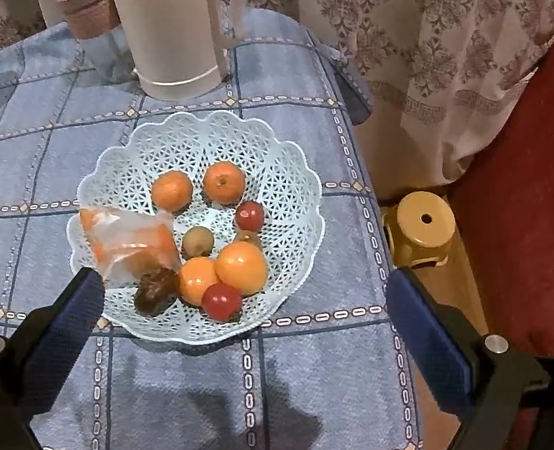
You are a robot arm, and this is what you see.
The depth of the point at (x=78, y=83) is 17 inches.
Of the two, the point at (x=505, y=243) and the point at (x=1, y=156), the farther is the point at (x=505, y=243).
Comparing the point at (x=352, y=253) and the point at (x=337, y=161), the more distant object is the point at (x=337, y=161).
